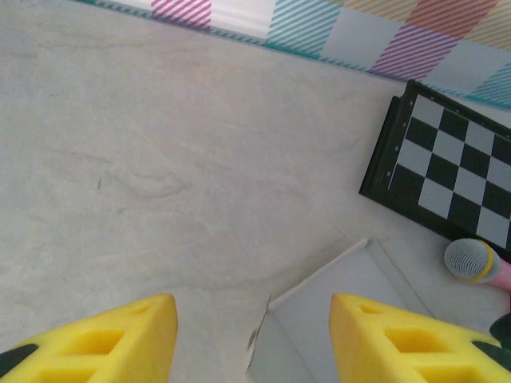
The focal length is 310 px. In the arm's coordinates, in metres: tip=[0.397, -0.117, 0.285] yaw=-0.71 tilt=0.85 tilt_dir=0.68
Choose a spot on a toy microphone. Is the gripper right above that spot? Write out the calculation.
Toy microphone: at (471, 259)
Spot straight below the gripper: (204, 316)
Gap right in the picture ≈ 0.300 m
Gap up in the picture ≈ 0.056 m
Picture right, in the arm's axes = (cos(yaw), sin(yaw)) = (cos(-0.71), sin(-0.71)) = (0.758, -0.652)
Picture up, in the arm's axes = (-sin(yaw), cos(yaw)) = (0.652, 0.758)
Move = gap right × picture right + gap up × picture up = 0.300 × (0.758, -0.652) + 0.056 × (0.652, 0.758) = (0.264, -0.153) m
Goal = tip + move = (0.397, -0.117) + (0.264, -0.153) = (0.661, -0.270) m
Length of the move = √(0.264² + (-0.153)²) = 0.305 m
Lined up (within 0.02 m)? 0.305 ≥ 0.02, so no
